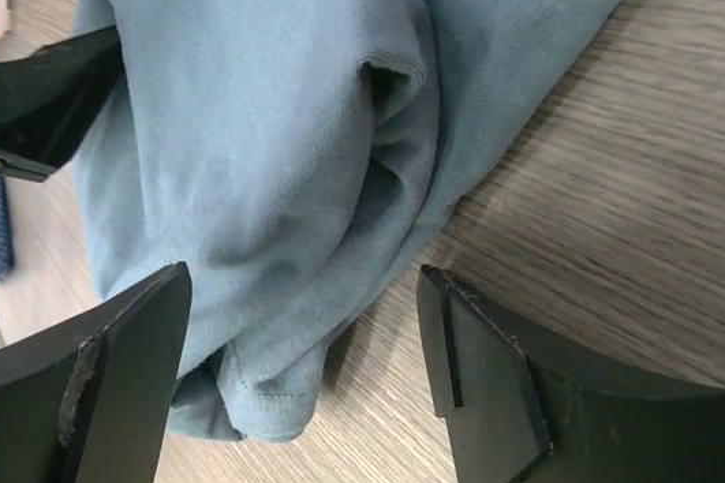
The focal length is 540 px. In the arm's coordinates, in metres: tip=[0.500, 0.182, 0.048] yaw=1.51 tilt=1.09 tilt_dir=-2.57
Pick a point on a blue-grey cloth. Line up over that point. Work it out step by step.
Blue-grey cloth: pixel (344, 51)
Going straight down, the gripper lands at: (304, 279)
Gap right in the image ≈ 0.030 m
Gap up in the image ≈ 0.055 m
Image right, in the arm's axes = (cos(yaw), sin(yaw)) = (cos(1.51), sin(1.51)) = (0.061, 0.998)
Image up, in the arm's axes = (-sin(yaw), cos(yaw)) = (-0.998, 0.061)
Move = gap right × image right + gap up × image up = 0.030 × (0.061, 0.998) + 0.055 × (-0.998, 0.061) = (-0.053, 0.033) m
New position = tip + move = (0.500, 0.182) + (-0.053, 0.033) = (0.447, 0.215) m
Distance to move = √((-0.053)² + 0.033²) = 0.062 m
Lined up to begin with (within 0.02 m)? 0.062 ≥ 0.02, so no
